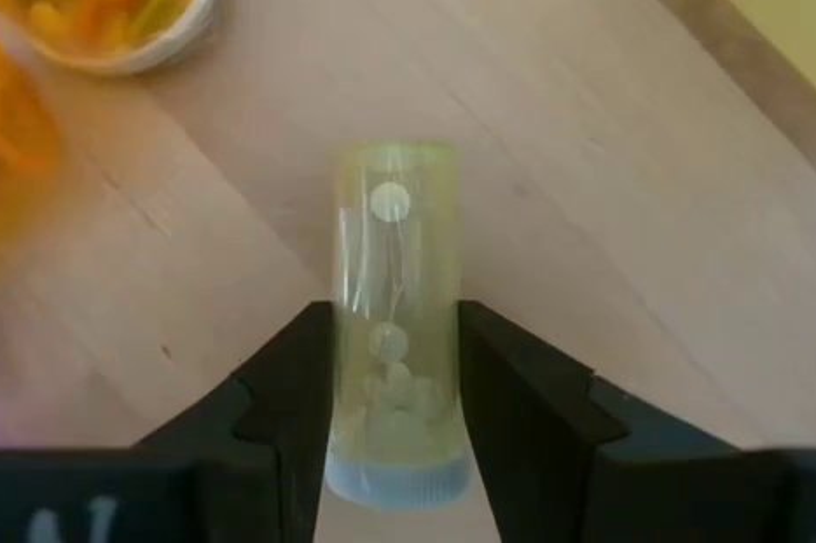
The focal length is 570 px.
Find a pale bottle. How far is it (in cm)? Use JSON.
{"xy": [392, 316], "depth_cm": 10.5}
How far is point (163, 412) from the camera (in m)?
0.114
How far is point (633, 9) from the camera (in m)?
0.114
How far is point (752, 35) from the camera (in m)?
0.115
